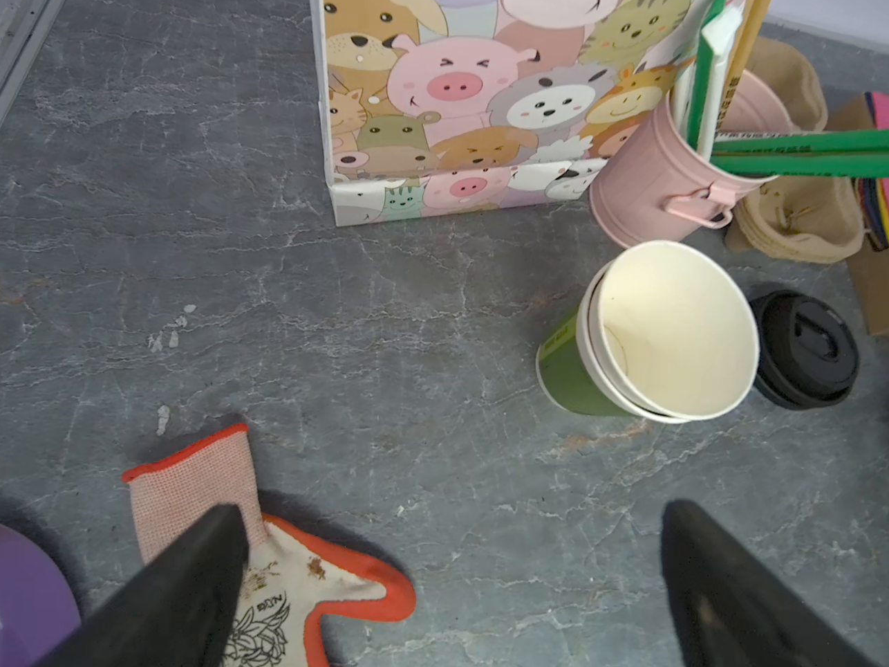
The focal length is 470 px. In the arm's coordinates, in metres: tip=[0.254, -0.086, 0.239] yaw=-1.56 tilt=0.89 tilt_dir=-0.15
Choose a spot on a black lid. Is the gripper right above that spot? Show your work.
Black lid: pixel (811, 355)
Where the gripper would land: (372, 498)
Offset right in the image ≈ 0.322 m
Offset up in the image ≈ 0.091 m
Image right, in the arm's axes = (cos(yaw), sin(yaw)) = (cos(-1.56), sin(-1.56)) = (0.011, -1.000)
Image up, in the arm's axes = (-sin(yaw), cos(yaw)) = (1.000, 0.011)
Move = offset right × image right + offset up × image up = 0.322 × (0.011, -1.000) + 0.091 × (1.000, 0.011) = (0.095, -0.321) m
New position = tip + move = (0.254, -0.086) + (0.095, -0.321) = (0.349, -0.407) m
Length of the move = √(0.095² + (-0.321)²) = 0.335 m
Lined up (within 0.02 m)? 0.335 ≥ 0.02, so no
